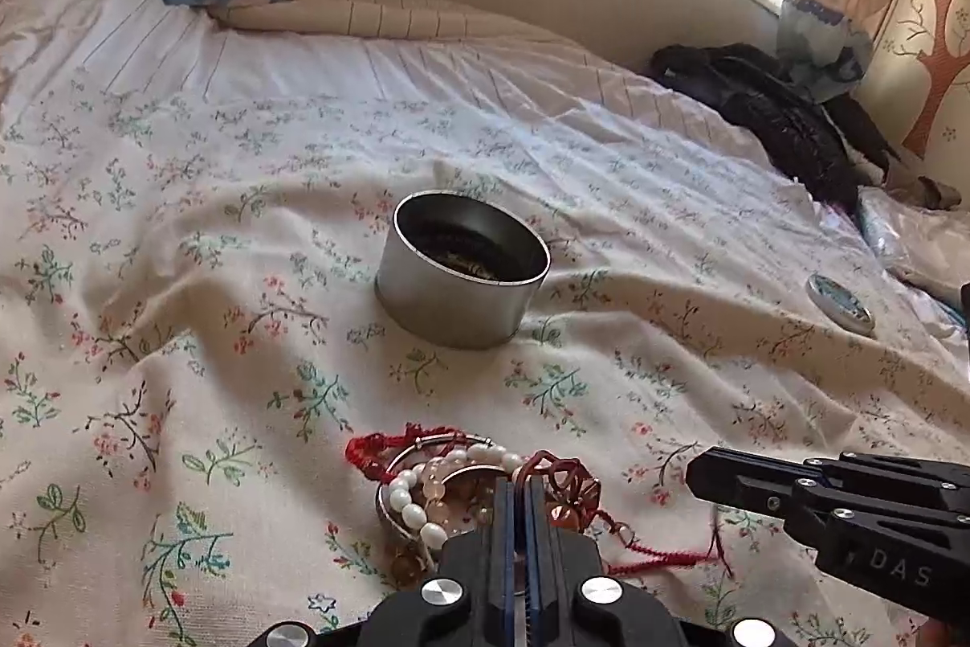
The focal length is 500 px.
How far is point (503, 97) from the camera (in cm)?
67.1
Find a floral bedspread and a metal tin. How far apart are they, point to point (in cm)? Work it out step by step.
Floral bedspread: at (135, 343), depth: about 20.8 cm
Metal tin: at (438, 296), depth: about 26.5 cm
Offset in the image plane: about 16.2 cm
Depth offset = 26.5 - 20.8 = 5.7 cm
Distance = sqrt(offset in the image plane^2 + depth offset^2) = sqrt(16.2^2 + 5.7^2) = 17.2 cm
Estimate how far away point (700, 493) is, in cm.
18.4
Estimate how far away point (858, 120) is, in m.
1.088
